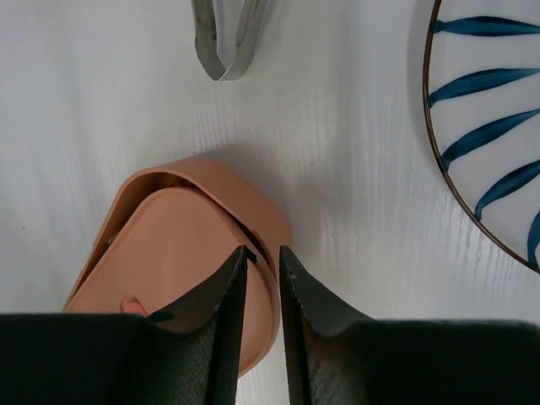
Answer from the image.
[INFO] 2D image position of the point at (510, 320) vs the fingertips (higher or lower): lower
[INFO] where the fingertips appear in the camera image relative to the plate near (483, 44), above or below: below
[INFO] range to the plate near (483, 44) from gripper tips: 12.6 cm
